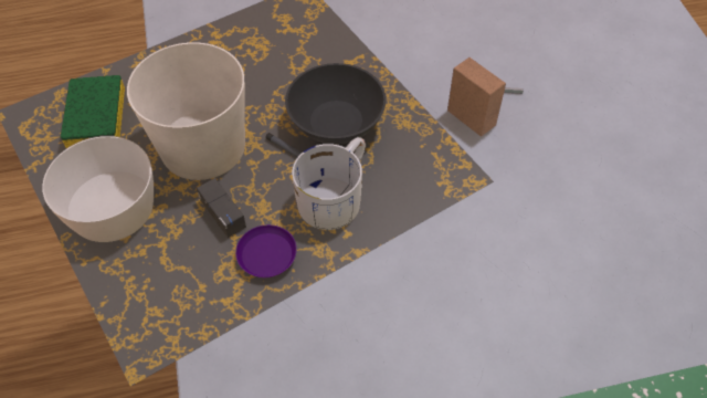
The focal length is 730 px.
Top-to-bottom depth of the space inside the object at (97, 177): 0.053 m
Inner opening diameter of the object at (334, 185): 0.073 m
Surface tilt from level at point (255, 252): 0 deg
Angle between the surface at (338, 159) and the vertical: 1 deg
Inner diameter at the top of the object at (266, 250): 0.065 m
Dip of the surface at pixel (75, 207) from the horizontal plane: 1 deg
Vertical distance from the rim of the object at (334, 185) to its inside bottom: 0.060 m
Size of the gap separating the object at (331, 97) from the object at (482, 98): 0.081 m
